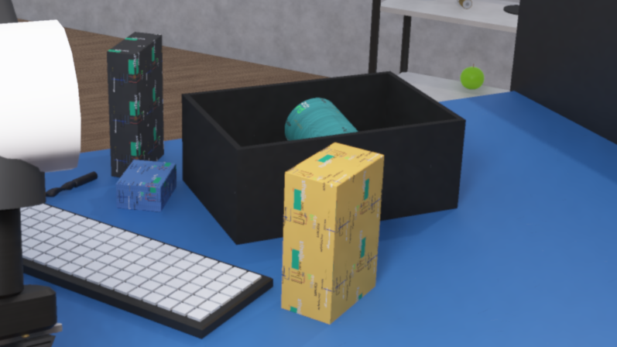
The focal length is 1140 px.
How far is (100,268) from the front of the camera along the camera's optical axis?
1.237 m

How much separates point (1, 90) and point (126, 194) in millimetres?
669

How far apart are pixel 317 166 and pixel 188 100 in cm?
33.1

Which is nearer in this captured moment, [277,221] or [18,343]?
[18,343]

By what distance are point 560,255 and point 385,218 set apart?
217mm

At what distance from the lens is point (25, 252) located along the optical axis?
1263 mm

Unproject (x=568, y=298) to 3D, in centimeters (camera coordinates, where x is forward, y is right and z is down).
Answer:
(124.6, 28.4, 13.7)

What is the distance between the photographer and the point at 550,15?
176.8cm

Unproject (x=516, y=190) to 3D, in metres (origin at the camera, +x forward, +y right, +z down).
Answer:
(1.508, 0.275, 0.023)

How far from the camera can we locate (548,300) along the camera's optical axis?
1.241 metres

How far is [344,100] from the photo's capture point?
1.550 m

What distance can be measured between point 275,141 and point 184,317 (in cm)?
42.8

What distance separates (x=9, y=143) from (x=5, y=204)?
0.041 meters

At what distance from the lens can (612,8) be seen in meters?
1.640

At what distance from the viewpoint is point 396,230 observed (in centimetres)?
138.7

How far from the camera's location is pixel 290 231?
1164 mm

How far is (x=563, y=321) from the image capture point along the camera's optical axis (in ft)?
3.941

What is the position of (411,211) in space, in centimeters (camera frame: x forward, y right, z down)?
(142.3, 12.8, 4.8)

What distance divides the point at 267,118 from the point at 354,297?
1.233 ft
